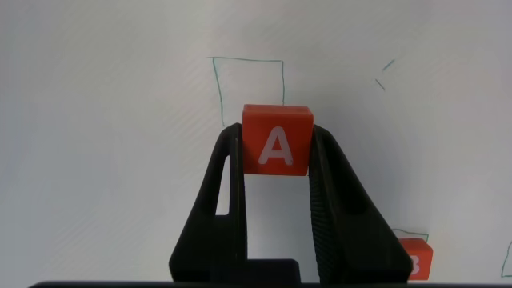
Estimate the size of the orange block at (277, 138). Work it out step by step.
Real size ≈ 3.0 cm
Edge pixels: (276, 174), (278, 106)
Apparent size = sqrt((278 - 276)^2 + (174 - 106)^2) = 68 px
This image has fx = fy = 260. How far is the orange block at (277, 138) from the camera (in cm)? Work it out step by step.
Distance from the camera = focal length * real size / apparent size = 260 * 3.0 / 68 = 11.5 cm
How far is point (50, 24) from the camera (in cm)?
17.5
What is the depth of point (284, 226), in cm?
21.2
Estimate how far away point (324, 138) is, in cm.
10.8
